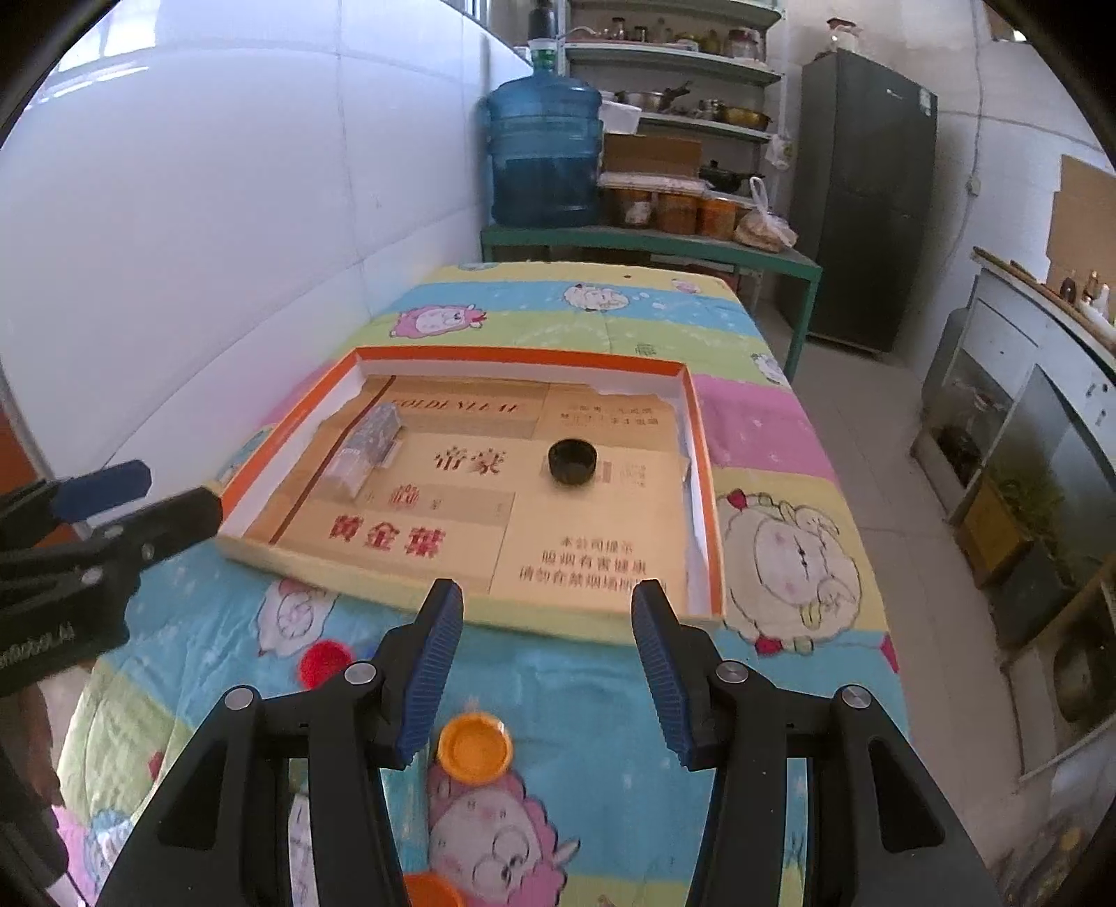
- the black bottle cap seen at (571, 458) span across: 3cm
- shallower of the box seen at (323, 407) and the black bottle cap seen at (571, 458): the black bottle cap
